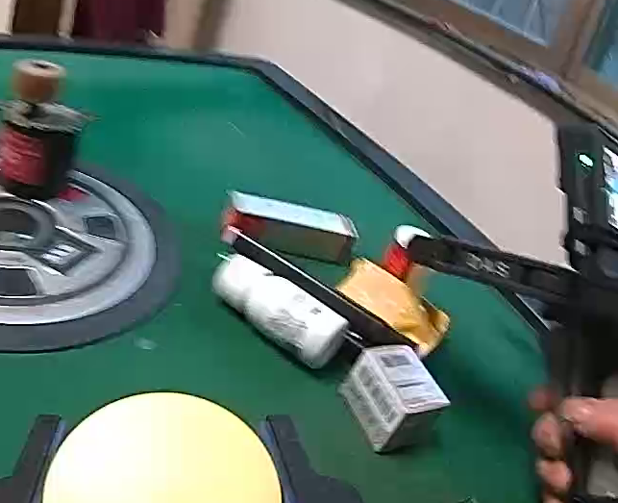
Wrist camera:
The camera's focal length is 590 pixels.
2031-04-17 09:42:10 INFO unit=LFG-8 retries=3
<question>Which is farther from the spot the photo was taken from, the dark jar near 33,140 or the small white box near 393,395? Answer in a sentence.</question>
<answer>The dark jar, it's more distant.</answer>
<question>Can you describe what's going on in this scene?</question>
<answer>Several small items, including boxes, a bottle and a yellow packet, are grouped on a green surface with a dark edge. A dark jar stands on a round grey design at the left, and a hand holds a black device at the right. A pale wall and part of a window are in the background.</answer>
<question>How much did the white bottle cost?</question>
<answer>The photo can't show that.</answer>
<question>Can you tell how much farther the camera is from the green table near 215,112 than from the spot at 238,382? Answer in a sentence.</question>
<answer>My estimate is 335 millimetres.</answer>
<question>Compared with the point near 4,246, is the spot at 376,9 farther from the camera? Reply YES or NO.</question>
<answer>YES</answer>
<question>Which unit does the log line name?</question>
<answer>LFG-8</answer>
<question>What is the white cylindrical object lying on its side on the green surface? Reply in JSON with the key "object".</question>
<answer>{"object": "bottle"}</answer>
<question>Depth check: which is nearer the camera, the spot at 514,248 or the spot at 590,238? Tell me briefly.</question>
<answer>Closer: the spot at 590,238</answer>
